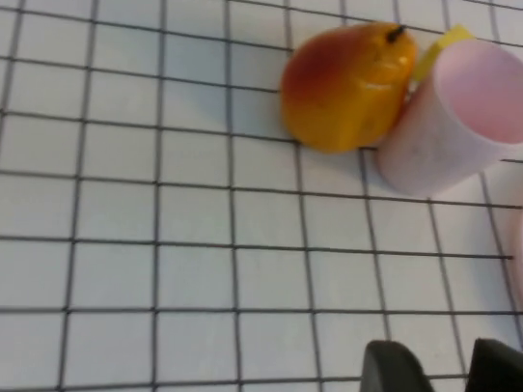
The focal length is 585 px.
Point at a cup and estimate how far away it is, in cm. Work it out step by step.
Position in the image: (452, 118)
Endpoints: (413, 94), (506, 155)
Size in the image = sqrt((506 - 413)**2 + (155 - 94)**2) = 111 px
Actual size ~ 6.8 cm
Depth = focal length * actual size / size in the image = 585 * 6.8 / 111 = 35.8 cm
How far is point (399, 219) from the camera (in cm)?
43.1
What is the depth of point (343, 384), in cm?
36.3
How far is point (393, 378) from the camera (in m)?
0.095
